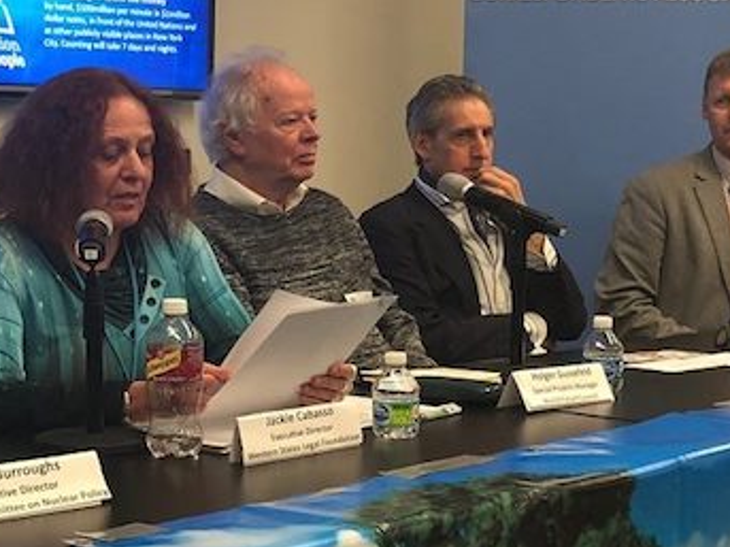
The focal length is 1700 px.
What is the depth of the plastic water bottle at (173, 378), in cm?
208.0
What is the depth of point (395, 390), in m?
2.158
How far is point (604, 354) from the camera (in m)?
2.617
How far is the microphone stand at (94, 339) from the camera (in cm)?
215.2
